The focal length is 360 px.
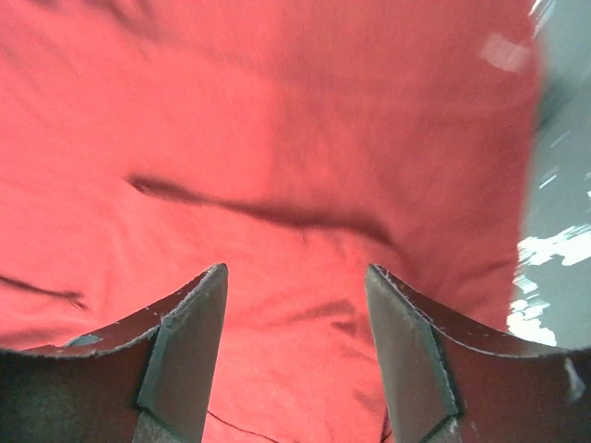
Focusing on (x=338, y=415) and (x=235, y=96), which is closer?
(x=235, y=96)

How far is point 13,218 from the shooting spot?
23.8 centimetres

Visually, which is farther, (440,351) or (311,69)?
(311,69)

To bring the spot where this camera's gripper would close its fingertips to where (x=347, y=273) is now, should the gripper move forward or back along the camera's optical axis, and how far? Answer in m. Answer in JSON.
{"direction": "forward", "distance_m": 0.052}

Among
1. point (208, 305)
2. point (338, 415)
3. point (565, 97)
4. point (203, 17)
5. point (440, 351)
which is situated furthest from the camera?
point (338, 415)

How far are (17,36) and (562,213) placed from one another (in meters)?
0.299

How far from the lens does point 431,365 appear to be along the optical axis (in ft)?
0.252

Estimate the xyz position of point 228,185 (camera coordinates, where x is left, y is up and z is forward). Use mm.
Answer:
(39, 22, 200)

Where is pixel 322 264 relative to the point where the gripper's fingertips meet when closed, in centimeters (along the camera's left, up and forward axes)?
(-1.5, -0.2, 5.3)

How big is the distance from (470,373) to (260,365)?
0.639 feet

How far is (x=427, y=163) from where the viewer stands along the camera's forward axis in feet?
0.574

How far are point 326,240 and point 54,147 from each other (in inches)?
6.78

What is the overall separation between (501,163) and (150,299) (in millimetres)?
218

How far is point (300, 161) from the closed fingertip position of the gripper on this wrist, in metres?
0.065

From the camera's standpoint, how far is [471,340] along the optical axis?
0.240ft

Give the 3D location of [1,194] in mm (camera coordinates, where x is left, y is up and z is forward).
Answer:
(195, 20, 234)

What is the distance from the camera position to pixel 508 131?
16.3 centimetres

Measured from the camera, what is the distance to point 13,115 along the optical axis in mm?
214

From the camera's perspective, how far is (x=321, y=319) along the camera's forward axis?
0.213m

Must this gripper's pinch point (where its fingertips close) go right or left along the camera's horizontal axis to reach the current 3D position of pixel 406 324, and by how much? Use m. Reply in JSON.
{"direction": "right", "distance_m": 0.030}

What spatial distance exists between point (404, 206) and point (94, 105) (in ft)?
0.587

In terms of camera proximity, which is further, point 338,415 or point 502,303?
point 338,415

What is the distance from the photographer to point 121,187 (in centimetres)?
21.4

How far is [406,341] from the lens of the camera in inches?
3.73

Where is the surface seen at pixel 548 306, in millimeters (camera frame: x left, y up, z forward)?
(-130, -42, 186)

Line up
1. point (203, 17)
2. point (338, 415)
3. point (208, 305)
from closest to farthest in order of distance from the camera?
point (208, 305) → point (203, 17) → point (338, 415)

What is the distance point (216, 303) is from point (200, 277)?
11 mm
